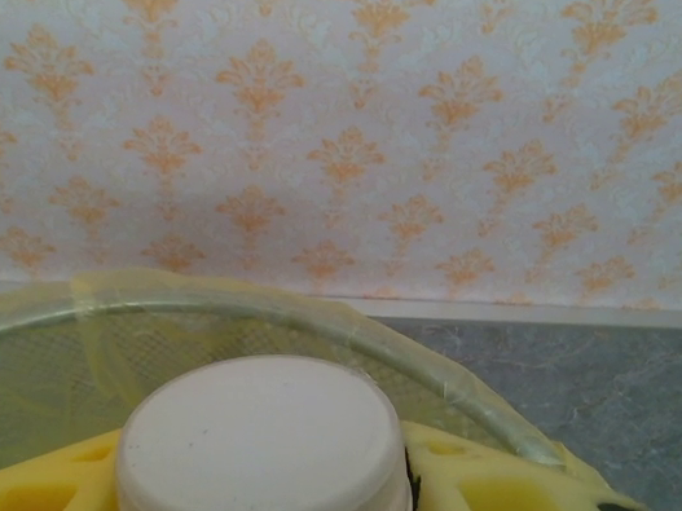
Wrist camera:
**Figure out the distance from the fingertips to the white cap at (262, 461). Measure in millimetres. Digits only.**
28

